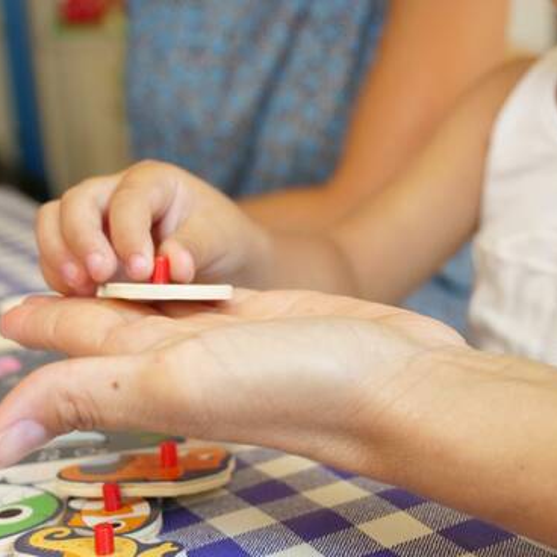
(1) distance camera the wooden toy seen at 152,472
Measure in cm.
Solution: 52.9
